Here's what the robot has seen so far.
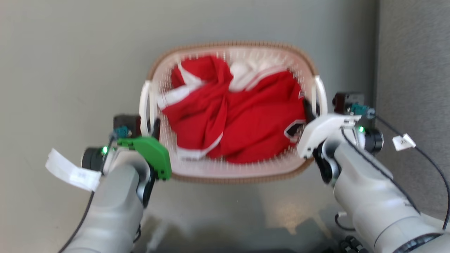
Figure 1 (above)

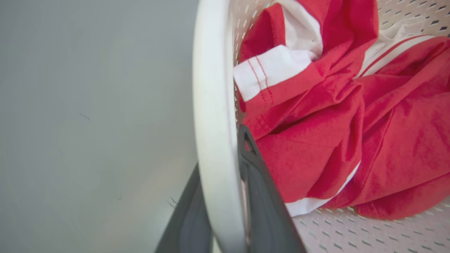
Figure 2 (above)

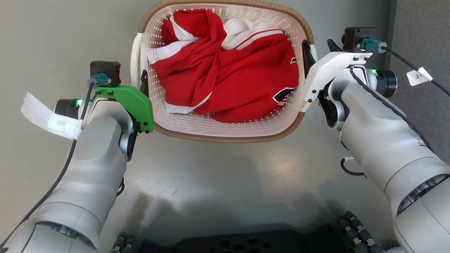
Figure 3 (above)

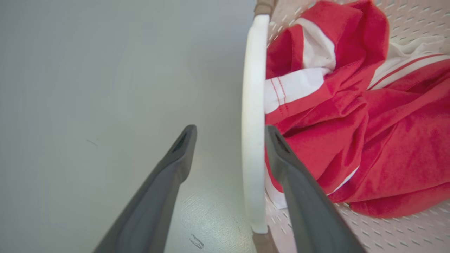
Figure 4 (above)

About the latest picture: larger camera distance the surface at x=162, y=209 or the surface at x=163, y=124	the surface at x=163, y=124
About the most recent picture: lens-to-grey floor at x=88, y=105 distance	21.3 cm
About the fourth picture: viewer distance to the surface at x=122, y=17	21.3 cm
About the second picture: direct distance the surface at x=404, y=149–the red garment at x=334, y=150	5.1 cm
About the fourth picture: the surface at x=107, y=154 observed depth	21.6 cm
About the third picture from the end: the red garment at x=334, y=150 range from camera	12.4 cm
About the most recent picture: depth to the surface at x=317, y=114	13.8 cm
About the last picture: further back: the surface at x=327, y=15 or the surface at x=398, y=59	the surface at x=398, y=59
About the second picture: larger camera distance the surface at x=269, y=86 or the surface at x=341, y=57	the surface at x=341, y=57
